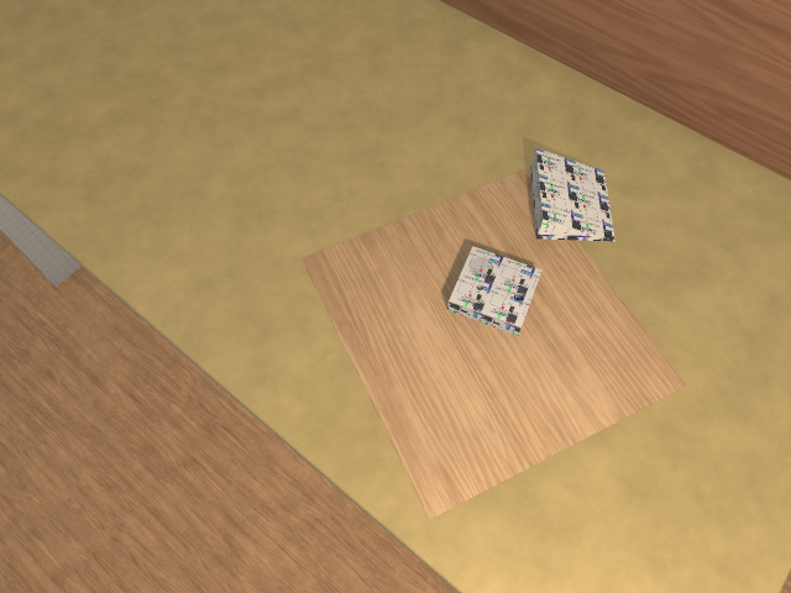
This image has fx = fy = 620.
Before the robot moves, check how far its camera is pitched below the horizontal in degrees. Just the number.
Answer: 61
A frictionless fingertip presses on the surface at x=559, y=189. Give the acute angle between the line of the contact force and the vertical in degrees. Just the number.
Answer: 23
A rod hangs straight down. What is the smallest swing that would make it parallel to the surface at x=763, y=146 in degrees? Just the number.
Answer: 0
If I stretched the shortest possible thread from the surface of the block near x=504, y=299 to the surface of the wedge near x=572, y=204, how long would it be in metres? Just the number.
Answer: 0.074
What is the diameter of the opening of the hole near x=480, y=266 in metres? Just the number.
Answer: 0.037
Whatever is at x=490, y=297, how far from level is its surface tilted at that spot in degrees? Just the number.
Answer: 0
